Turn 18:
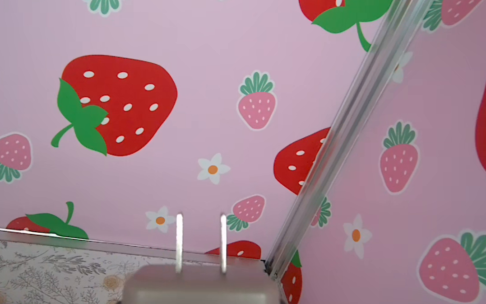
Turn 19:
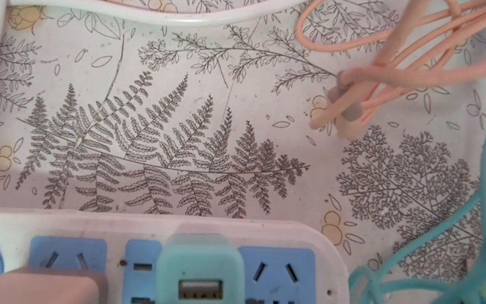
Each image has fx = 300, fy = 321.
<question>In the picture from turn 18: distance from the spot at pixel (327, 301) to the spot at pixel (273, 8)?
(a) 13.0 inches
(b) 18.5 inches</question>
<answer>(b)</answer>
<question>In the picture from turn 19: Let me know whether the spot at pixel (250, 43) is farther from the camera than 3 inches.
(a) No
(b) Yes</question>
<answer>(b)</answer>
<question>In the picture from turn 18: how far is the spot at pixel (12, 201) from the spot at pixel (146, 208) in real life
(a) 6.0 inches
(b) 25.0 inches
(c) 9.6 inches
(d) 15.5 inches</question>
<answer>(c)</answer>
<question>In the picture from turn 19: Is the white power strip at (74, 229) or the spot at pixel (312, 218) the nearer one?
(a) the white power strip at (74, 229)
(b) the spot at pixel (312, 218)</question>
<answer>(a)</answer>
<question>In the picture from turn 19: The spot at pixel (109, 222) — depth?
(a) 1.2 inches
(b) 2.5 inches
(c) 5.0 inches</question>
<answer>(c)</answer>
